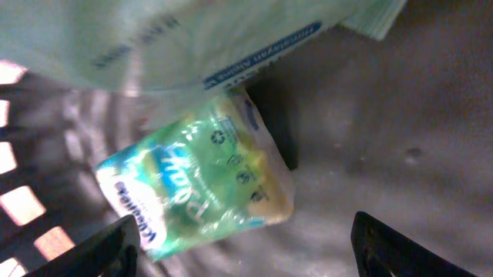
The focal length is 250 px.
**How far sideways must you move the gripper to be aligned with the green packet seen at (199,180)? Give it in centimeters. Number only. Use signs: + is right.**
-1.6

**Am I supposed to move up or down in my camera frame to point at the green packet seen at (199,180)?**
up

